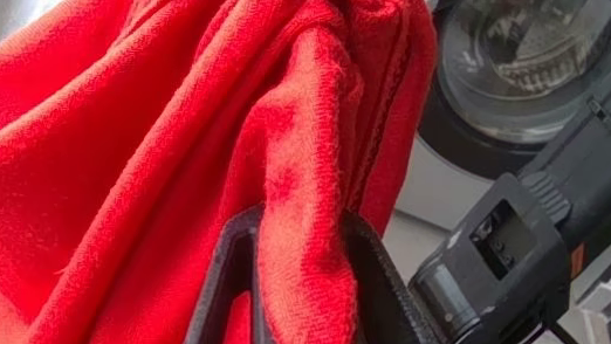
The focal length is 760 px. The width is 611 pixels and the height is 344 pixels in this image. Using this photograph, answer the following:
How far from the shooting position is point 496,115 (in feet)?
5.127

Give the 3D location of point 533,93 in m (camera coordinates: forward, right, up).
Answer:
(1.629, 0.456, 0.155)

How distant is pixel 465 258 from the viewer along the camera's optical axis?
50.3 cm

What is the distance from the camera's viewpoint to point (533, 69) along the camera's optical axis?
1.708 meters

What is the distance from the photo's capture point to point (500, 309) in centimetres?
47.8

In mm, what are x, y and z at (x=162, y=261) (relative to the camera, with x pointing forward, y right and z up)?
(126, -24, -15)

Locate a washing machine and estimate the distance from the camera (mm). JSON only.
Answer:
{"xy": [531, 50], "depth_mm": 1721}

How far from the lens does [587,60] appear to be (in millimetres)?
1610

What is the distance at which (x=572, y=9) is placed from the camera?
5.394 feet

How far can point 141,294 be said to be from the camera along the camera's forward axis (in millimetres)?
126

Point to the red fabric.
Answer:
(88,181)

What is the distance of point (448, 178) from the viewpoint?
5.256 ft
